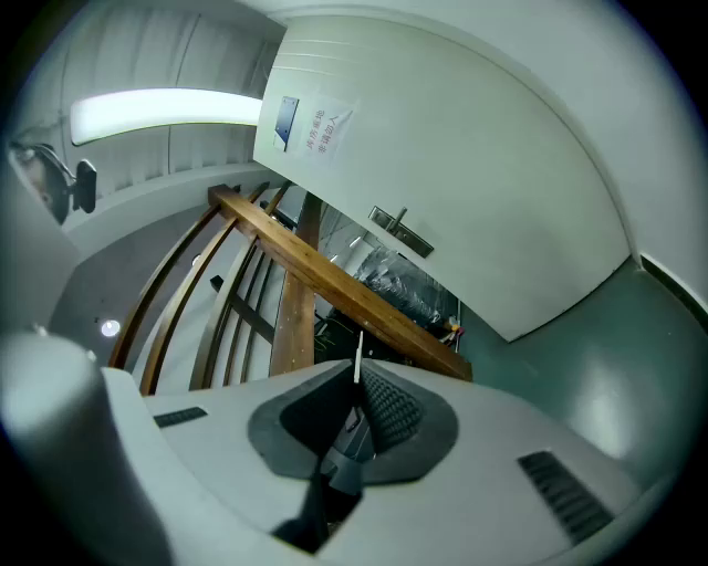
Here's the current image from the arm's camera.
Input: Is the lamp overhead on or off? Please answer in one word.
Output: On
Input: How far off is the spot at (293, 210) from whoever took this picture?
Output: Approximately 3.78 meters.
Input: Who's closer to the camera, the spot at (208, 299) or the door handle seen at (401, 231)?
Output: The door handle seen at (401, 231).
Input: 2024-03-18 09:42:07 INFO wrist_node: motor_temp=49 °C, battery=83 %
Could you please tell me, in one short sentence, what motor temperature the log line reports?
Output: The log line reports a motor temperature of 49 °C.
Input: How far back from the lens is the spot at (243, 207)?
Output: Approximately 1.00 meters.
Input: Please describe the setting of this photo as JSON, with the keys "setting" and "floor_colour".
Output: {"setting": "indoors", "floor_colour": "green"}
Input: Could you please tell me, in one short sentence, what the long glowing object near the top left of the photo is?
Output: It is a ceiling light.
